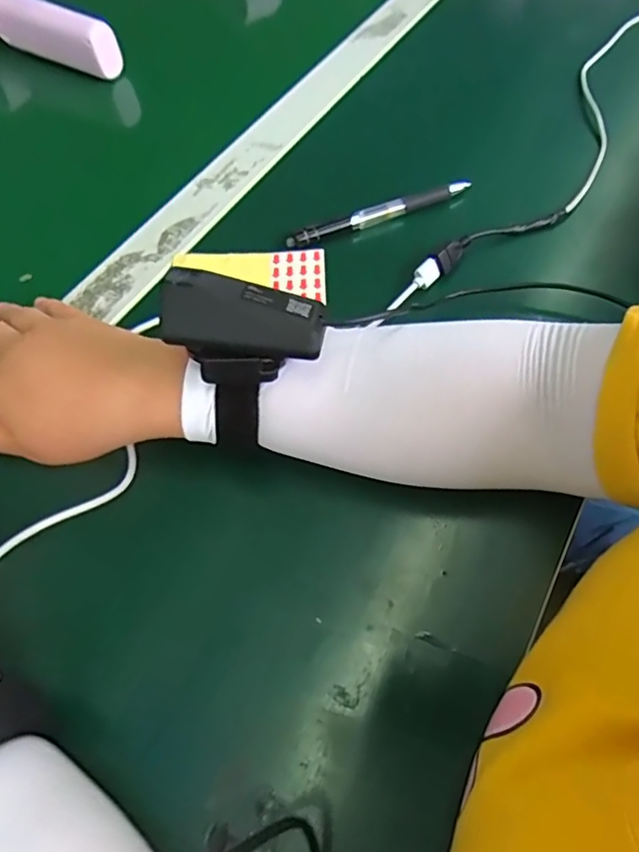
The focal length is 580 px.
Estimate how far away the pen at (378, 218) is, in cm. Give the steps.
Opposite edges: (286, 245), (471, 183)
Real size across the line of sight ≈ 13.9 cm
Size in pixels = sqrt((471 - 286)^2 + (245 - 183)^2) = 195 px
Distance = focal length * real size / size in pixels = 580 * 13.9 / 195 = 41.3 cm
